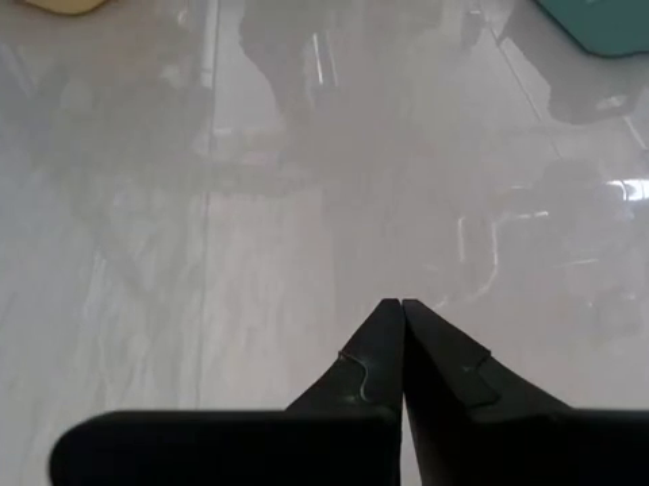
Tell me the distance between pixel (x=39, y=189) and pixel (x=646, y=51). In metres, please.
=> 0.480
Pixel (x=552, y=72) vs pixel (x=233, y=240), which is nearer the lens?
=> pixel (x=233, y=240)
Estimate how far pixel (x=233, y=240) lies from pixel (x=552, y=72) in the physical scene. In metres, please.
=> 0.289
